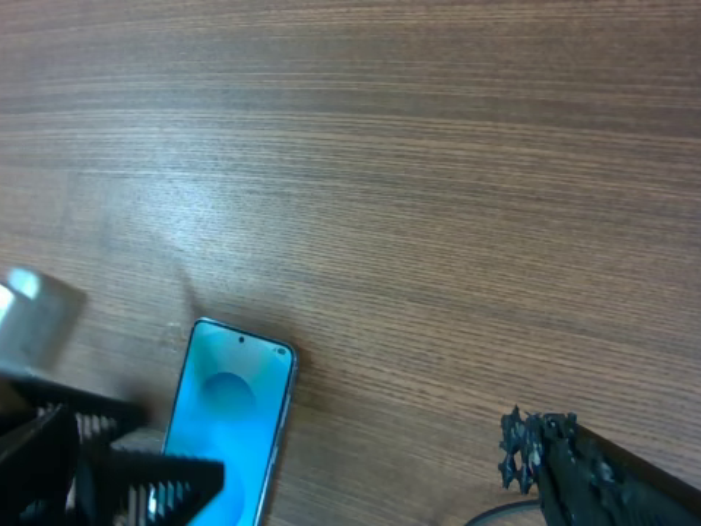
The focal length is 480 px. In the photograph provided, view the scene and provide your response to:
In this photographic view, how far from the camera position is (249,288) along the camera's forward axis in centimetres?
27.8

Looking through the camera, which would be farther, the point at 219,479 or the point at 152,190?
the point at 152,190

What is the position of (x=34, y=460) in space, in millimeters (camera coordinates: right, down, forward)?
(-54, 34, 75)

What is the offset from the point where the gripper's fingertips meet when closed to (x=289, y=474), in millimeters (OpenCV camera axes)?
(-25, 83, 166)

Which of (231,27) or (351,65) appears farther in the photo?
(231,27)

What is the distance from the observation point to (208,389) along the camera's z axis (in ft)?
0.904

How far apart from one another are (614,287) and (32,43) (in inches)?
16.93

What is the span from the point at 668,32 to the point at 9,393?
1.181ft

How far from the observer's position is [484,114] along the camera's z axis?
0.259 metres

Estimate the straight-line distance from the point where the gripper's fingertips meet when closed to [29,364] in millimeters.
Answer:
136

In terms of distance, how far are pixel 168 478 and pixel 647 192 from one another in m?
0.255

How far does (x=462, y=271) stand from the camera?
0.827ft

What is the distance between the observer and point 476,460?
240 millimetres

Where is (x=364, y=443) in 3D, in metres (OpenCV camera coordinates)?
(0.007, 0.096, 0.253)

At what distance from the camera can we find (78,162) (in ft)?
1.052

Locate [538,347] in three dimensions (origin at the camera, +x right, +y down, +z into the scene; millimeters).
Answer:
(91, 41, 240)

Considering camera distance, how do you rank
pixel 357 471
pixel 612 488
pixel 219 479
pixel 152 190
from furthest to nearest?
pixel 152 190 > pixel 357 471 > pixel 219 479 > pixel 612 488

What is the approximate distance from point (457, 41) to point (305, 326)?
0.588ft

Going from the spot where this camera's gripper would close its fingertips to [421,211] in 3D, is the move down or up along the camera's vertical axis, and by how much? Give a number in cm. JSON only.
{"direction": "up", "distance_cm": 6.3}

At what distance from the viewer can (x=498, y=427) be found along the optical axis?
240mm

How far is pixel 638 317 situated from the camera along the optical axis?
0.761 feet

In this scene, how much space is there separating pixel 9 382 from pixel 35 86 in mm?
236

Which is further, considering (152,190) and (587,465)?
(152,190)

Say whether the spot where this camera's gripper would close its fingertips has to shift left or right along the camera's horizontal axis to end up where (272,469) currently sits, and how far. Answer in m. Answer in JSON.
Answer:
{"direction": "left", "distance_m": 0.035}

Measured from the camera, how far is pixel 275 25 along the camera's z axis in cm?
29.5

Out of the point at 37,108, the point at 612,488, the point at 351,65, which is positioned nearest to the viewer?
the point at 612,488
